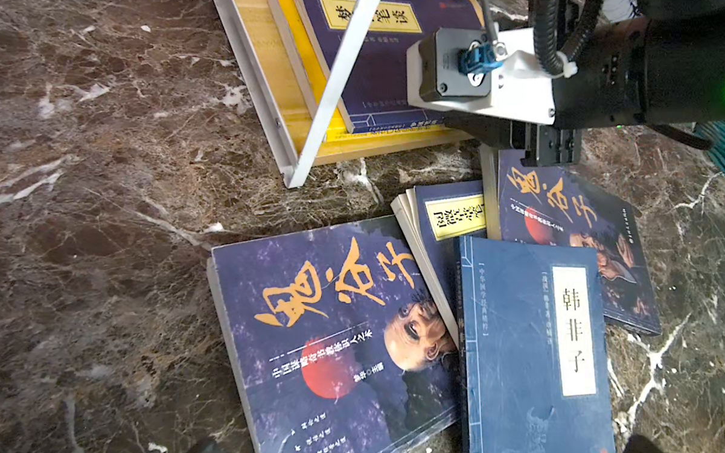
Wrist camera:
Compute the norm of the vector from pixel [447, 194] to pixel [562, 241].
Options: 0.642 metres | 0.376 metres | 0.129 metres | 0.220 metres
0.129 metres
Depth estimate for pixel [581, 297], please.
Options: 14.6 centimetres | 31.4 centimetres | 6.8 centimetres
31.4 centimetres
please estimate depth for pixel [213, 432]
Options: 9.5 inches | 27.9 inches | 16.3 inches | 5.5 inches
9.5 inches
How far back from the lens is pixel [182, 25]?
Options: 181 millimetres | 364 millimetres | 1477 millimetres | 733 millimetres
364 millimetres
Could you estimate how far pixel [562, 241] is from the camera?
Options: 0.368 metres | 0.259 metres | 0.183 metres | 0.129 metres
0.368 metres
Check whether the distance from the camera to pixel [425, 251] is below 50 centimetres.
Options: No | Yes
Yes
